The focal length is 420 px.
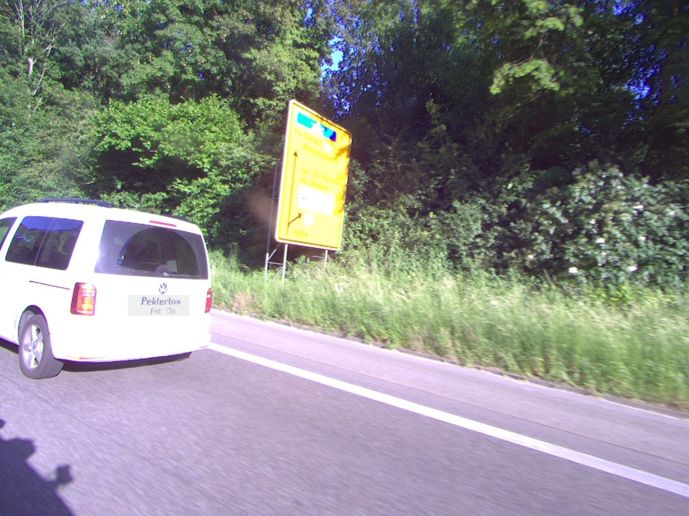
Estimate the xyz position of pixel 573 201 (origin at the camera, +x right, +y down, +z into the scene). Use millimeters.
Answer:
(6193, -1456, 11209)

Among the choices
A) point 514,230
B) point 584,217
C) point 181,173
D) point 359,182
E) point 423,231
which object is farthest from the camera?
point 181,173

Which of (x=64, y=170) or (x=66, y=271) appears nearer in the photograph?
(x=66, y=271)

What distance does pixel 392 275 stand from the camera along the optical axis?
12.8m

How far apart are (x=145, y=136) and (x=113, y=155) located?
4.21m

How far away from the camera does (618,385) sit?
6.33 meters

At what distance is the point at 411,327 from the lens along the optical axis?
8.51 m

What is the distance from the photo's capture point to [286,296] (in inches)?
435

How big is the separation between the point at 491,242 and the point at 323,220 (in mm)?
5372

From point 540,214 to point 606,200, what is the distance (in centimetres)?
161

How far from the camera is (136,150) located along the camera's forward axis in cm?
2044

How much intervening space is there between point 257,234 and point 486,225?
7.66m

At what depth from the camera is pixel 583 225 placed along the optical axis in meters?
10.6

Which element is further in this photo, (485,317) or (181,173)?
(181,173)

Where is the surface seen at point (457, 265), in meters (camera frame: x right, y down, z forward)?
(3.48, 0.23, 12.91)

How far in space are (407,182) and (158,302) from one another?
11985 millimetres

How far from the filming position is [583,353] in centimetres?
681

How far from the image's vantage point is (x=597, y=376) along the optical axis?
6.58 metres

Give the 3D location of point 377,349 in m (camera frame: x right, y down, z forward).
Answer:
(0.67, 1.78, 8.48)

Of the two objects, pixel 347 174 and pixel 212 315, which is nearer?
pixel 212 315

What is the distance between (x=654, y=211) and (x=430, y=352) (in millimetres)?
6846

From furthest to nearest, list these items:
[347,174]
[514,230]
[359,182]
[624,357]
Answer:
[359,182], [347,174], [514,230], [624,357]

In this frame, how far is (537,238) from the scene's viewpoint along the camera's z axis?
1179 cm
